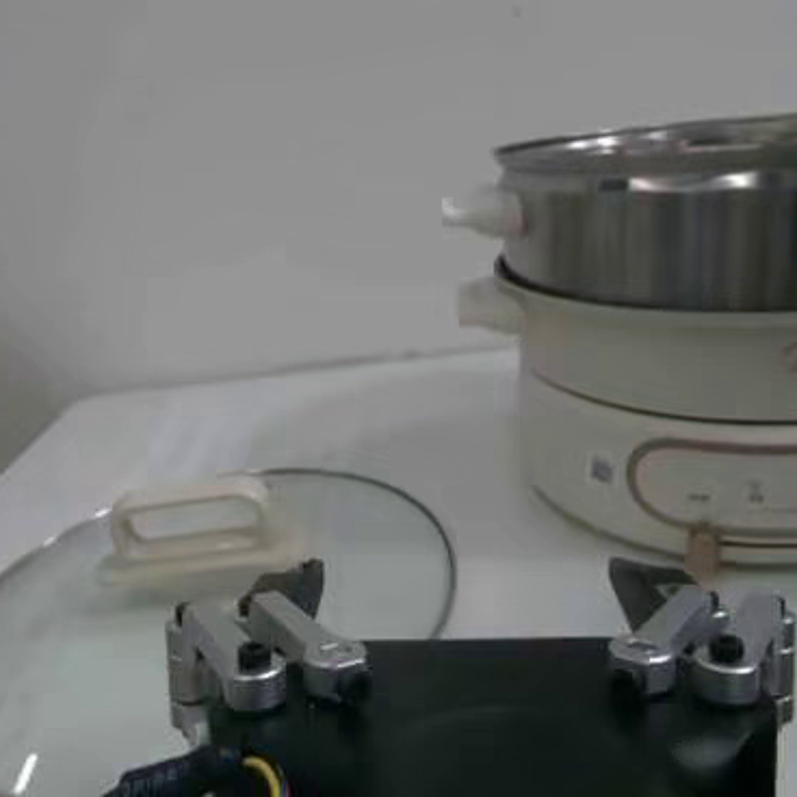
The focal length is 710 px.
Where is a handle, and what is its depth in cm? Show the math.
Pixel: (484, 211)
Opposite edges: (442, 212), (520, 212)
Span in the image = 520 - 442 = 78 px
True span: about 4.5 cm
Depth = focal length * true span / span in the image = 710 * 4.5 / 78 = 41.0 cm
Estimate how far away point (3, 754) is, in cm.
31.4
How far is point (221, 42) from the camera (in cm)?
65.1
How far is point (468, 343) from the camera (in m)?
0.776
